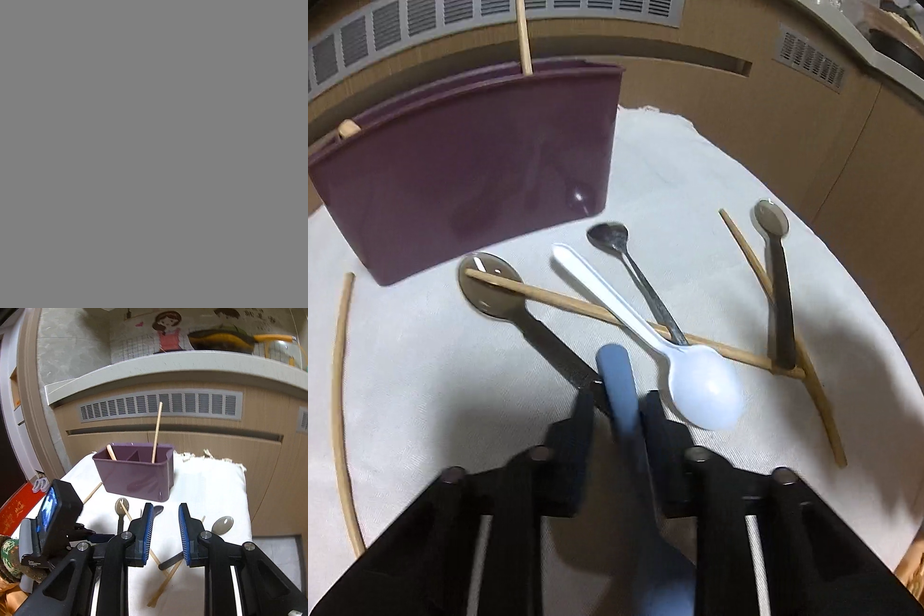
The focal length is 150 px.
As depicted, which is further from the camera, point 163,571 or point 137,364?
point 137,364

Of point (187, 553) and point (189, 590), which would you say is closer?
point (187, 553)

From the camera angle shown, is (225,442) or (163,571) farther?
(225,442)

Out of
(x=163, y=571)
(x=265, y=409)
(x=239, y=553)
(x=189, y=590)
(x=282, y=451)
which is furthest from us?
(x=282, y=451)

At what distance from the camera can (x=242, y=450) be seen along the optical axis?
0.38 m

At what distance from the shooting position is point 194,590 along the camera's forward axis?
0.493ft

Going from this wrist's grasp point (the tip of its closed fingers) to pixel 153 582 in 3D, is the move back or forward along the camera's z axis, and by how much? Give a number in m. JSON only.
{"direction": "forward", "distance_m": 0.045}

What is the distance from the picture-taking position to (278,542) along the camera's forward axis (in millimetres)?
508

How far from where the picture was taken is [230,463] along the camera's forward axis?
0.40 metres

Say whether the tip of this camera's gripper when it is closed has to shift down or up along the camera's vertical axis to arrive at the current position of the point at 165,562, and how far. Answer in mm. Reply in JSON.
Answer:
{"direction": "down", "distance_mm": 123}

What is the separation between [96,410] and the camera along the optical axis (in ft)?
1.63

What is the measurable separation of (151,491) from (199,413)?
250 millimetres

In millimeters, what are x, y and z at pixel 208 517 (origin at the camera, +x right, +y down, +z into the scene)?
(110, 113, 270)

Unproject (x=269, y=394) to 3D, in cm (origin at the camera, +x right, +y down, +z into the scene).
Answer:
(30.4, -18.9, 26.8)

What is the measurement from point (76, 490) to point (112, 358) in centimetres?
100.3

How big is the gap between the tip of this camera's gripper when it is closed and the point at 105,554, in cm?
7.6

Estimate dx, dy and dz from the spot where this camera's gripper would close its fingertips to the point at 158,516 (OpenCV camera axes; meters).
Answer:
(-0.003, 0.071, 0.166)

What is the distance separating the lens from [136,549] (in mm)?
68

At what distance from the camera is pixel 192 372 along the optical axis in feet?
1.07

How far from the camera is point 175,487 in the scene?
363 mm

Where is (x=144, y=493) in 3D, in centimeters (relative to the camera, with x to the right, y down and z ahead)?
(-2.3, 7.1, 32.7)

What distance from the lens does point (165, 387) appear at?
1.235 feet

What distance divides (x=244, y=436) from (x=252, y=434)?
2.6cm

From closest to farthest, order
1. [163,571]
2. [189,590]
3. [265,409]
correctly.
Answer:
[189,590] < [163,571] < [265,409]

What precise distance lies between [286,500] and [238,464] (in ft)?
0.98

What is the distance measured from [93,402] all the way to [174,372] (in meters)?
0.31

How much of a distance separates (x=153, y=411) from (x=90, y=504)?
320mm
